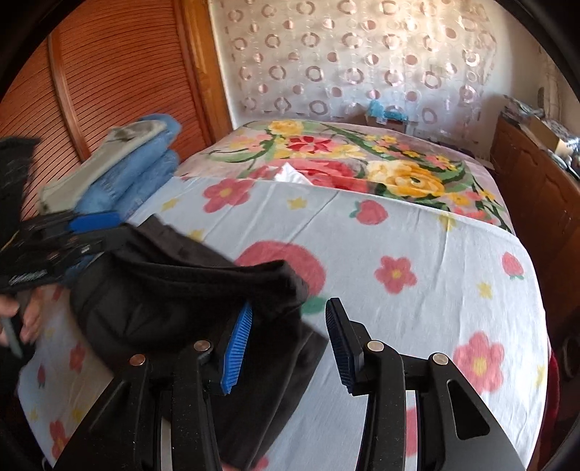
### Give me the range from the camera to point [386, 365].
The scene depth at point [386, 365] is 6 cm.

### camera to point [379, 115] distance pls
Along the camera's viewing axis, point [379, 115] is 134 cm out.

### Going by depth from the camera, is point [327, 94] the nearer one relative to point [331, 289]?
No

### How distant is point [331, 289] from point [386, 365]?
Straight-line distance, point [386, 365] to point [331, 289]: 10 cm.

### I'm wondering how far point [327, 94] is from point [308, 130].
The actual distance between point [308, 130] and point [327, 94] is close to 77 cm.

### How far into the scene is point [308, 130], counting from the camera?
Seen from the camera, point [308, 130] lies at a depth of 104 cm.

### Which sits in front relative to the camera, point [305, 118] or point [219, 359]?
Between point [305, 118] and point [219, 359], the one more in the foreground is point [219, 359].

